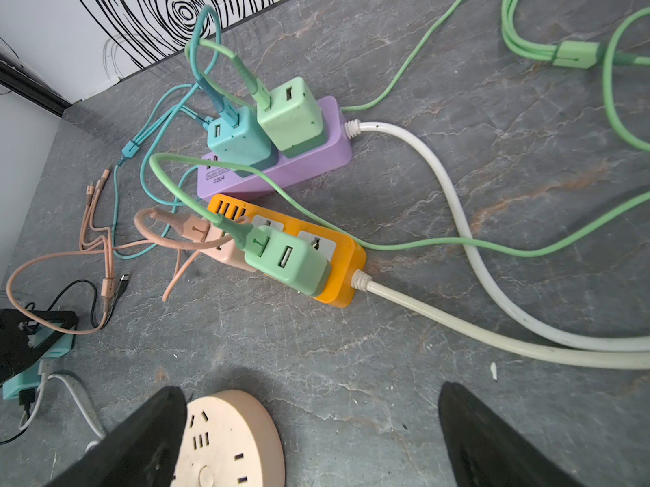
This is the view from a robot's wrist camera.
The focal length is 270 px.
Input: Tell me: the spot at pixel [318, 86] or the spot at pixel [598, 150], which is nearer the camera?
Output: the spot at pixel [598, 150]
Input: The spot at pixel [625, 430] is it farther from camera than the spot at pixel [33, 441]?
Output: no
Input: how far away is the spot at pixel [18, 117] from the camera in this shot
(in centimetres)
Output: roughly 54.4 centimeters
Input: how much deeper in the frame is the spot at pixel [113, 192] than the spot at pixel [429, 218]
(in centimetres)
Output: roughly 19.0 centimeters
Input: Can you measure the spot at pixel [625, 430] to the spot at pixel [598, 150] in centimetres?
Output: roughly 14.7 centimeters
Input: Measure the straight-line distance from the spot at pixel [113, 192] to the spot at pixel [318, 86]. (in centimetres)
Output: roughly 34.5 centimeters
